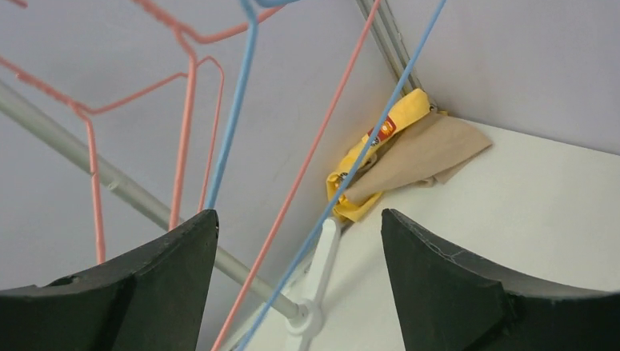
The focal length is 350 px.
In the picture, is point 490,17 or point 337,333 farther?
point 337,333

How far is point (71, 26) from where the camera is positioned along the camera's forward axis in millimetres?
393

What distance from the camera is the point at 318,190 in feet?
2.219

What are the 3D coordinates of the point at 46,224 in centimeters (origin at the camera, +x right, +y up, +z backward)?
(-35.1, -6.5, -44.9)

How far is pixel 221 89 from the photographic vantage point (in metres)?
0.509

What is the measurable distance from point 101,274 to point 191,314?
0.140 ft

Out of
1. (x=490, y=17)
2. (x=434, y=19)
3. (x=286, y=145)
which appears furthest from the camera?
(x=286, y=145)

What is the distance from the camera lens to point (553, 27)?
41.4 cm

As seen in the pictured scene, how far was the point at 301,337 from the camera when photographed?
0.523 metres

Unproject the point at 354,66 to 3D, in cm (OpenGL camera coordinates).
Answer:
(7.9, 19.5, -62.2)

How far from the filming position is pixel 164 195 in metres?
0.520

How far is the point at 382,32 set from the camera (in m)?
0.608

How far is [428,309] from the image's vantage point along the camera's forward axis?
0.095 m

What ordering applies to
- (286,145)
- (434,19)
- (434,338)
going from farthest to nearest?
(286,145) > (434,19) > (434,338)

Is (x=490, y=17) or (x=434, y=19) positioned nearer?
(x=490, y=17)

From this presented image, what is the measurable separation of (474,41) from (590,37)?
0.487 ft

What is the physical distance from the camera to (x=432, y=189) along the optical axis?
1.946 ft

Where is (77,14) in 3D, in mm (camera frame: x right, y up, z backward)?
(-271, 187, -393)

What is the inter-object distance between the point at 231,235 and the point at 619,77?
1.893ft

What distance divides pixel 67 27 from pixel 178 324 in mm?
437

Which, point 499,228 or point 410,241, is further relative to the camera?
point 499,228

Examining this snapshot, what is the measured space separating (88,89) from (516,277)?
1.607 feet

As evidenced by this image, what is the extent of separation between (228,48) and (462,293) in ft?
1.624
